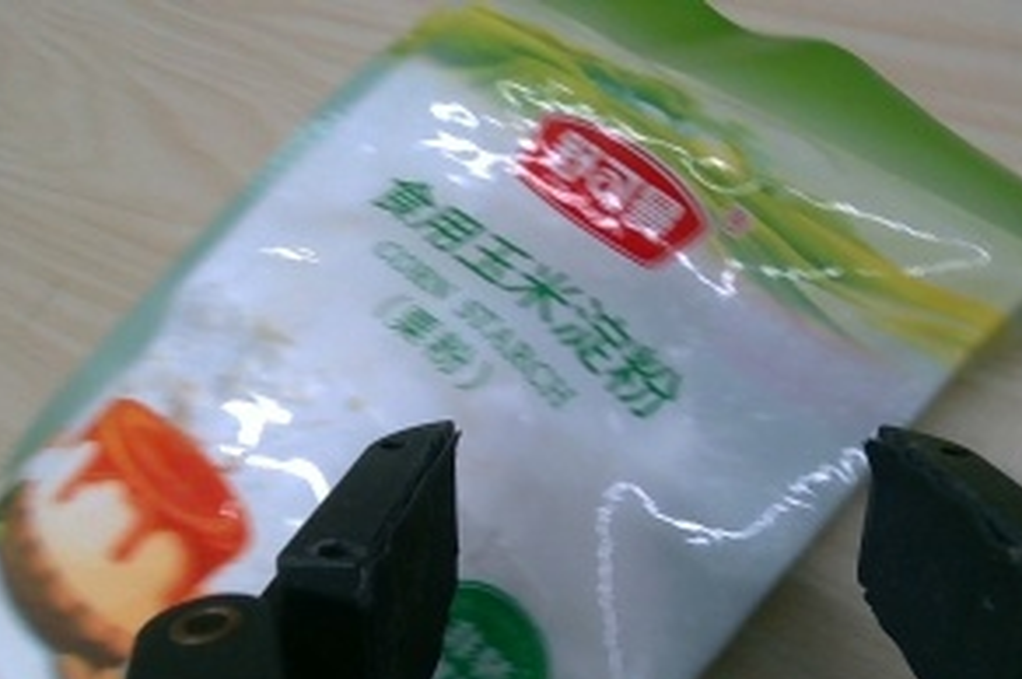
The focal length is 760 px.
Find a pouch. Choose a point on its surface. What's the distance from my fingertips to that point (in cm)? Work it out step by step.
Where the fingertips would meet: at (647, 464), depth ≈ 11.2 cm
Pouch: at (547, 404), depth ≈ 12.6 cm
Ahead = object depth - fingertip depth = 12.6 - 11.2 = 1.4 cm
Right of the fingertips ≈ -1.5 cm
Down from the fingertips ≈ -0.9 cm
Total distance = √(ahead² + right² + down²) = √(1.4² + (-1.5)² + (-0.9)²) = 2.2 cm
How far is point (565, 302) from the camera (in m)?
0.133
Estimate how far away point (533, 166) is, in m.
0.146
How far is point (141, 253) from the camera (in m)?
0.193
